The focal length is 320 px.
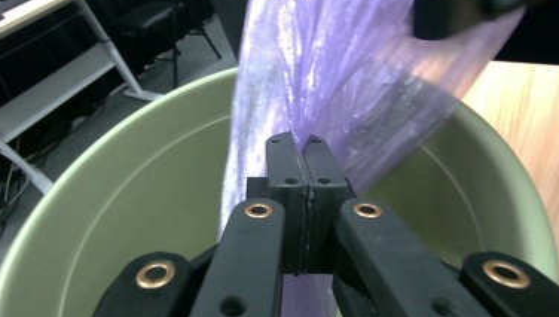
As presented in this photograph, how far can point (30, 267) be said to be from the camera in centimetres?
14.3

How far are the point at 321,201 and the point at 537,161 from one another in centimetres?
36.0

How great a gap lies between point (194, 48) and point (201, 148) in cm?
223.5

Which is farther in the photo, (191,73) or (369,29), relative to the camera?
(191,73)

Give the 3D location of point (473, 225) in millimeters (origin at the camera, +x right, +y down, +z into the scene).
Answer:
(79, 27, 135)

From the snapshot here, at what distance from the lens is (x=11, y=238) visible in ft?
4.516

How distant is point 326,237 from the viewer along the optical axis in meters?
0.088

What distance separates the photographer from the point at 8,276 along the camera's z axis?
5.27 inches

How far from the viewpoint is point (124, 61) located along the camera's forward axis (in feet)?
6.602

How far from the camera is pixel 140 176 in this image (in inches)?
8.09

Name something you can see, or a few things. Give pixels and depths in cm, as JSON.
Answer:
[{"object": "bag", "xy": [339, 60], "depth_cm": 13.2}, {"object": "bucket", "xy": [137, 194], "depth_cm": 20.4}]

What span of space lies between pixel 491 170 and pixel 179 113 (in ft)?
0.577

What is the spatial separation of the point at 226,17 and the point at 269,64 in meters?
1.458

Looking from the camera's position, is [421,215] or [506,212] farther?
[421,215]

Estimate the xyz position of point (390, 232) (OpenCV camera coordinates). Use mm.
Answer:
(23, 15, 68)

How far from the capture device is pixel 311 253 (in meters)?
0.089

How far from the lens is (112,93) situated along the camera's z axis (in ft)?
6.822
